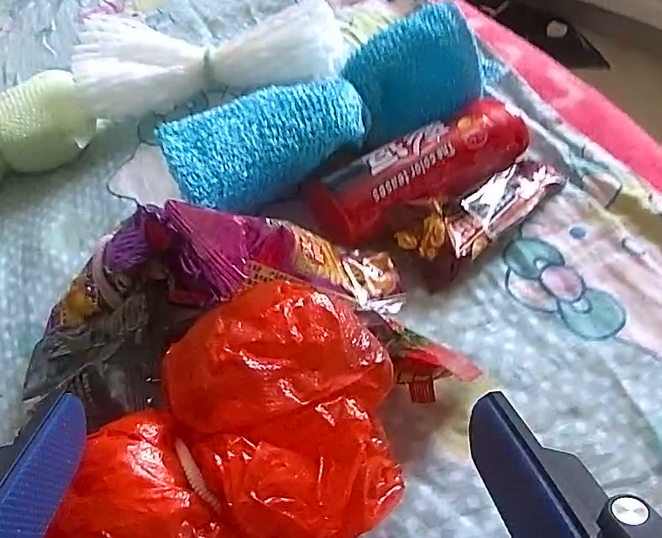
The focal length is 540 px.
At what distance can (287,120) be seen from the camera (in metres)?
0.18

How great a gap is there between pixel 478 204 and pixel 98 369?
0.476 feet

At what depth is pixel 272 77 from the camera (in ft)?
0.82

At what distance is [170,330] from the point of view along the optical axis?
0.498 feet

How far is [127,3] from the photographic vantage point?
0.39 metres

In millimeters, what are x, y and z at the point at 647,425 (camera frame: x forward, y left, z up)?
(147, -104, -51)

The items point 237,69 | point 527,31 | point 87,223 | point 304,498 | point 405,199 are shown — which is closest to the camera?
point 304,498

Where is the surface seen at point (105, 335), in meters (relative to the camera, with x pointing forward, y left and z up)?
(0.157, 0.070, -0.021)

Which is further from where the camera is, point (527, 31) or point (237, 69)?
point (527, 31)

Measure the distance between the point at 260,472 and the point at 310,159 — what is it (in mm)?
114

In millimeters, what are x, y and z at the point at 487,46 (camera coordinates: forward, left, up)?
(270, -89, 121)

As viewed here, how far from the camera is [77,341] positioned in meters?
0.16

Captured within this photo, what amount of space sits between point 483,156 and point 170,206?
0.403 ft

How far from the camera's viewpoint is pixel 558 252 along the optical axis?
19.3 cm

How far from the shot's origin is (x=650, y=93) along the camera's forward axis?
112.3cm

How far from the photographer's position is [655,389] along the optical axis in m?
0.15

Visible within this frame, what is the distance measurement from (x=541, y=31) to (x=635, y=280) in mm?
1372

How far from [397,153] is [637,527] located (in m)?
0.16

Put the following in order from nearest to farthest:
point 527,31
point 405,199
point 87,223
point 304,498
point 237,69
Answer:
point 304,498 < point 405,199 < point 87,223 < point 237,69 < point 527,31

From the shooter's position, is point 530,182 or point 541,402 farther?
point 530,182

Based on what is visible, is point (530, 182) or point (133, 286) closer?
point (133, 286)

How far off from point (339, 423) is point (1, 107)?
9.92 inches

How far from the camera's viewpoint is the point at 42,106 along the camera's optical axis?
242 mm
